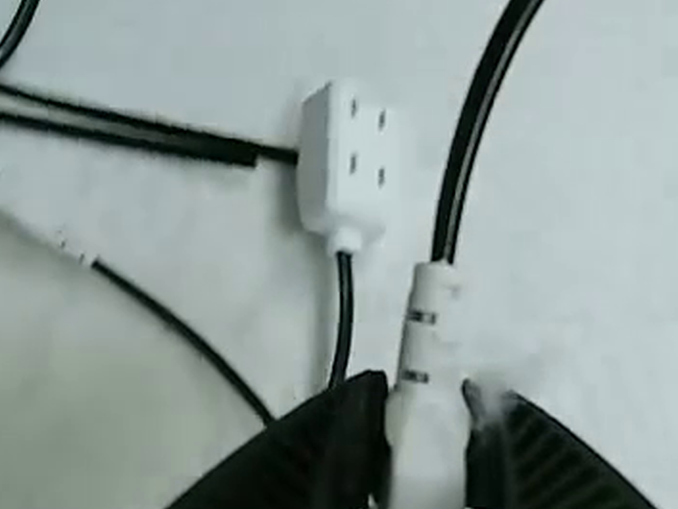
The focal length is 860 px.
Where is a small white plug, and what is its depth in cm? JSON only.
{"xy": [346, 137], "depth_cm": 27.6}
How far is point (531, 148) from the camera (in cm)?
31.4
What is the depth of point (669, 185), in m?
0.312
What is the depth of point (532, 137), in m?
0.316
